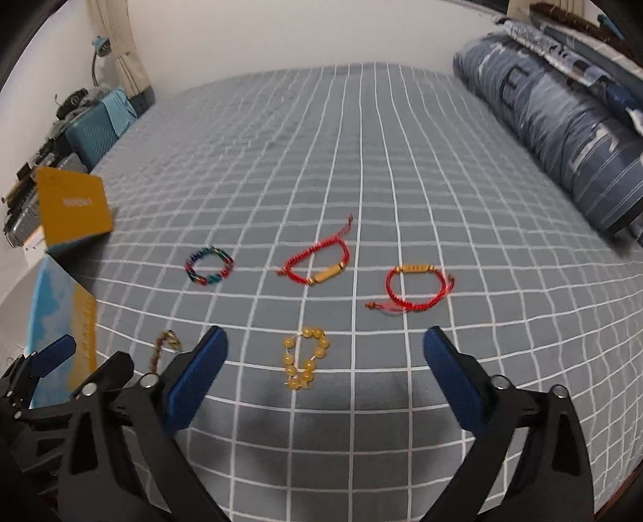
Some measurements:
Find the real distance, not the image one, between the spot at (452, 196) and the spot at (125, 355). It comes to 42.3 cm.
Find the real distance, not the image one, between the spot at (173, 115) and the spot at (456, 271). It comes to 104.6 cm.
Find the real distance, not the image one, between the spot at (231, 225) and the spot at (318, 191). It comes to 13.7 cm.
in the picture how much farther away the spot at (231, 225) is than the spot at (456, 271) Approximately 7.0 cm.
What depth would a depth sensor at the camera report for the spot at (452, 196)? Somewhere near 34.0 cm.
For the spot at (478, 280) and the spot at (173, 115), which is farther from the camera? The spot at (173, 115) is more distant.
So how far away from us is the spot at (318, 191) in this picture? Estimated at 36.0 cm.
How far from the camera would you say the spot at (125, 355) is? It's roughly 10.2 cm from the lens.
